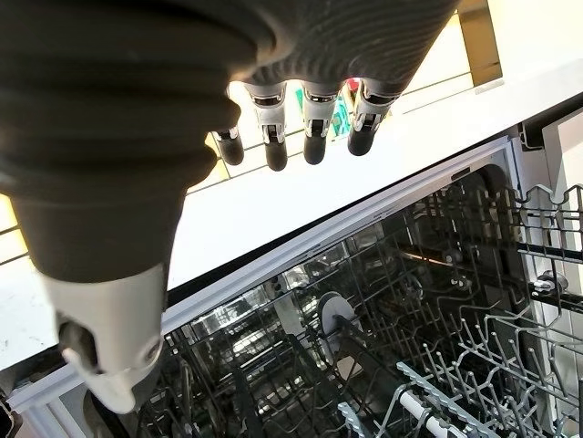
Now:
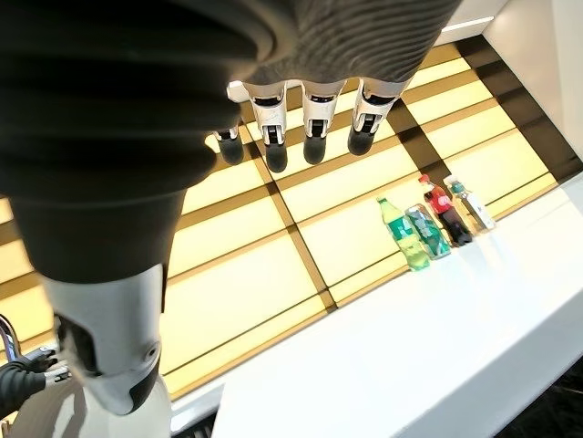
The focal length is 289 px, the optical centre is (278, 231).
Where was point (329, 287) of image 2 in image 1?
hidden
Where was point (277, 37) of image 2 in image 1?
on the gripper
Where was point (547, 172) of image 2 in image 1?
[468, 71]
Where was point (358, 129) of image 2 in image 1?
on the gripper
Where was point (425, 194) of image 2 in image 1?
hidden
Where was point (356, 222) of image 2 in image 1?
hidden
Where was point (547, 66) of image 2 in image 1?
out of view
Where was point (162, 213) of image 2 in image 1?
on the gripper
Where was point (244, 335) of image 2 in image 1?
hidden
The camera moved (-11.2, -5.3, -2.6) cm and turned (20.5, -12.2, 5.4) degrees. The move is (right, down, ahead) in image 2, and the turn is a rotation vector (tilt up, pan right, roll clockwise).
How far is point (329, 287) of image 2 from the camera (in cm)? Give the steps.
In image 1: hidden, so can't triangulate
Depth ≈ 87.8 cm
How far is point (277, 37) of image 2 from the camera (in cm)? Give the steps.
In image 1: it moves with the camera, so can't triangulate
Depth ≈ 6.3 cm
